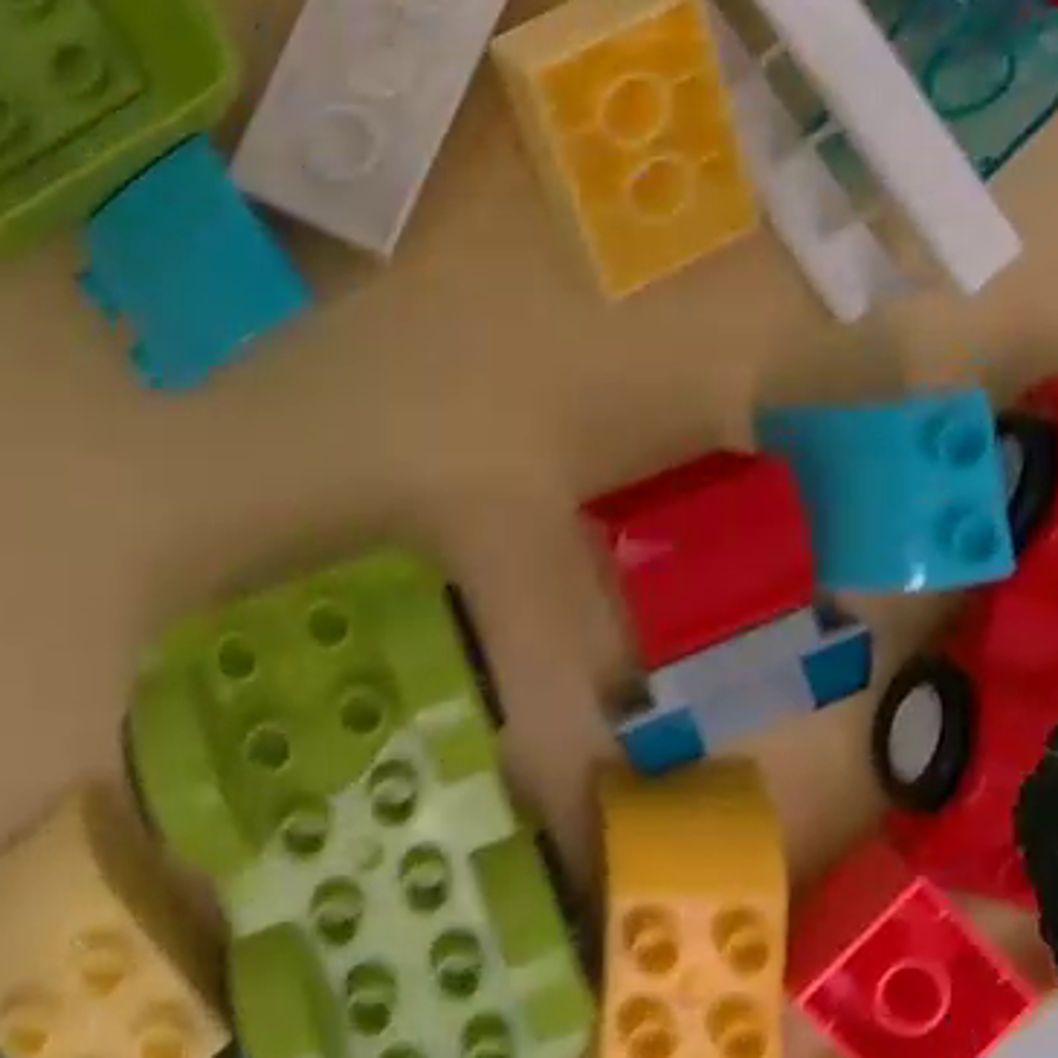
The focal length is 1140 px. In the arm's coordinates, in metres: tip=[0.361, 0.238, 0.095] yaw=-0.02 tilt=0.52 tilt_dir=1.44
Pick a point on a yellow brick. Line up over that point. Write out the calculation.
Yellow brick: pixel (71, 957)
Going straight down, the gripper lands at: (432, 615)
Gap right in the image ≈ -0.062 m
Gap up in the image ≈ -0.060 m
Image right, in the arm's axes = (cos(yaw), sin(yaw)) = (cos(-0.02), sin(-0.02)) = (1.000, -0.020)
Image up, in the arm's axes = (-sin(yaw), cos(yaw)) = (0.020, 1.000)
Move = gap right × image right + gap up × image up = -0.062 × (1.000, -0.020) + (-0.060) × (0.020, 1.000) = (-0.063, -0.059) m
Goal = tip + move = (0.361, 0.238) + (-0.063, -0.059) = (0.298, 0.179) m
Distance to move = √((-0.063)² + (-0.059)²) = 0.086 m
Lined up before the move (within 0.02 m)? 0.086 ≥ 0.02, so no
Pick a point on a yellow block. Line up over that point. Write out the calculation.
Yellow block: pixel (610, 76)
Going straight down, the gripper lands at: (432, 615)
Gap right in the image ≈ 0.028 m
Gap up in the image ≈ 0.088 m
Image right, in the arm's axes = (cos(yaw), sin(yaw)) = (cos(-0.02), sin(-0.02)) = (1.000, -0.020)
Image up, in the arm's axes = (-sin(yaw), cos(yaw)) = (0.020, 1.000)
Move = gap right × image right + gap up × image up = 0.028 × (1.000, -0.020) + 0.088 × (0.020, 1.000) = (0.030, 0.087) m
Goal = tip + move = (0.361, 0.238) + (0.030, 0.087) = (0.391, 0.325) m
Distance to move = √(0.030² + 0.087²) = 0.092 m
Lined up before the move (within 0.02 m)? 0.092 ≥ 0.02, so no
